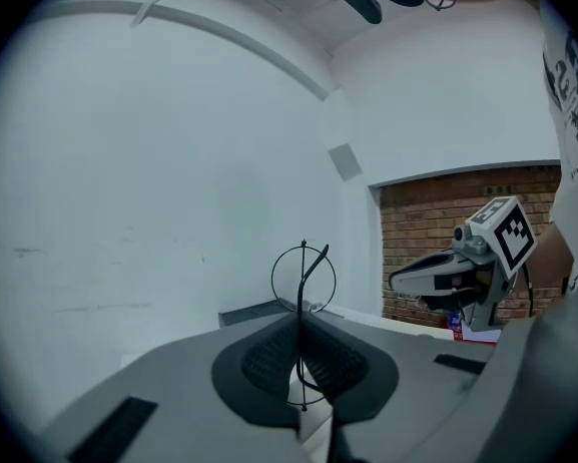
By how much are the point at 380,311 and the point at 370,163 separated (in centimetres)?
110.6

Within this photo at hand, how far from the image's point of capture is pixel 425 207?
31.07 inches

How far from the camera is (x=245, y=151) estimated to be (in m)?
0.565

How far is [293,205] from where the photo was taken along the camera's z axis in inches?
27.75

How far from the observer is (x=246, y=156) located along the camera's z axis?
0.568 meters

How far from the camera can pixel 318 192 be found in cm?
83.0

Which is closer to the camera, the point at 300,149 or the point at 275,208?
the point at 275,208

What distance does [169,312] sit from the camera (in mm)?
365

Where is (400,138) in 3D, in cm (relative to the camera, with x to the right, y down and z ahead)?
(69.2, -60.2, 74.1)

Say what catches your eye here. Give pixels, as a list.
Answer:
- glasses (303, 276)

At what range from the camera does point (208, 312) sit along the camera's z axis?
441 mm

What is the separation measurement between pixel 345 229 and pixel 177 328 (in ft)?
3.328

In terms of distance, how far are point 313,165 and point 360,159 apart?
372mm

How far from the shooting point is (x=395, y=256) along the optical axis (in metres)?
0.937

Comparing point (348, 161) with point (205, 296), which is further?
point (348, 161)

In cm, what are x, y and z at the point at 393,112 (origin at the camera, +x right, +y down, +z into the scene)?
(68.8, -82.4, 74.9)

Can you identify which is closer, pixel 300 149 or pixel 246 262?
pixel 246 262

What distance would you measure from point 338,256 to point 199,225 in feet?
2.556
